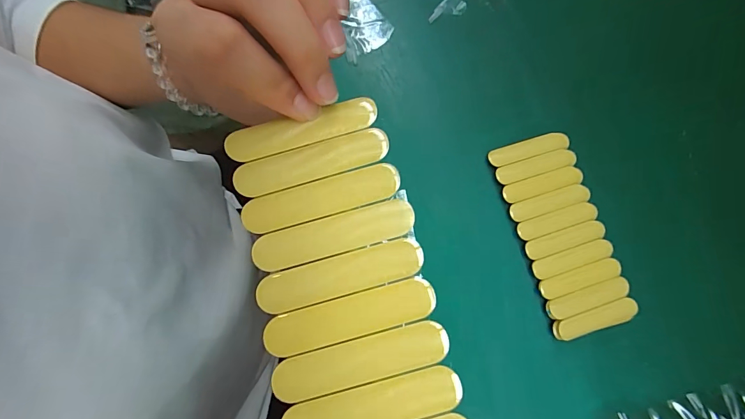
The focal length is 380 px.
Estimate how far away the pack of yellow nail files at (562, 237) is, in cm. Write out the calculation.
Endpoints: (527, 138), (600, 330)
Real span ≈ 16.0 cm
Apparent span = √((600 − 527)² + (330 − 138)²) = 205 px
Distance from the camera = focal length × real span ÷ apparent span = 380 × 16.0 ÷ 205 = 29.7 cm
